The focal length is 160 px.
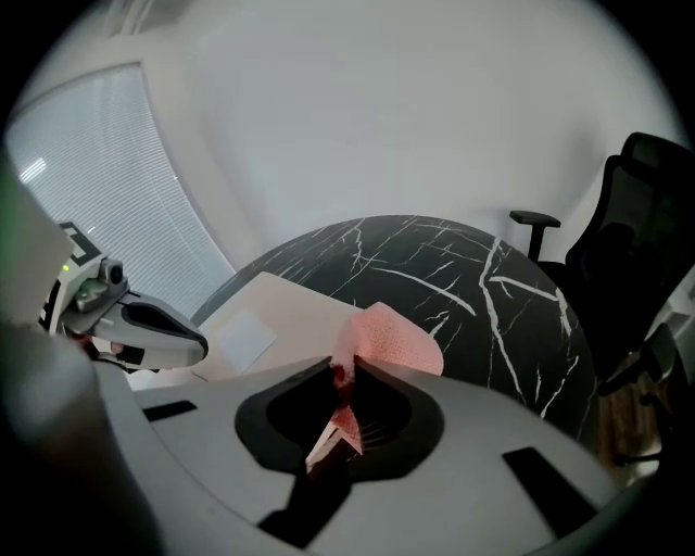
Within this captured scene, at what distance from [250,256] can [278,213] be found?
44.9cm

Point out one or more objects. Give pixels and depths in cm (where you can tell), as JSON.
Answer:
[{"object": "board", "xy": [273, 310], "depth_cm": 18.2}, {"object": "cloth", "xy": [391, 338]}]

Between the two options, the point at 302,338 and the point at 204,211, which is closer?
the point at 302,338

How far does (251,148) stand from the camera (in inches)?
26.91

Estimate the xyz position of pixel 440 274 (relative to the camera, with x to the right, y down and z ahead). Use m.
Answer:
(0.141, -0.003, 0.229)

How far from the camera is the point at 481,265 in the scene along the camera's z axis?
0.211 meters

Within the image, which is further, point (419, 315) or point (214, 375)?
point (419, 315)

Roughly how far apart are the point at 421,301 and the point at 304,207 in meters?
0.829

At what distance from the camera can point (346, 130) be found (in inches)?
20.87

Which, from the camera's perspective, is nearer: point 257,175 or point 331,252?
point 331,252

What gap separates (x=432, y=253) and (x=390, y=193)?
1.616ft

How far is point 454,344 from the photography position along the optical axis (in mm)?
146

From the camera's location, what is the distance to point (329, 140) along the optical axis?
0.575 m

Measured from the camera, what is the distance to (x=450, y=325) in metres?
0.164

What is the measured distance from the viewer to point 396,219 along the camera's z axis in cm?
43.2

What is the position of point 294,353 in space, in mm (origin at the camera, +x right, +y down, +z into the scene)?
(-44, 65, 127)

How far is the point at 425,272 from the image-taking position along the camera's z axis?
9.54 inches

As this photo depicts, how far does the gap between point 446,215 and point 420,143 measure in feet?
1.011
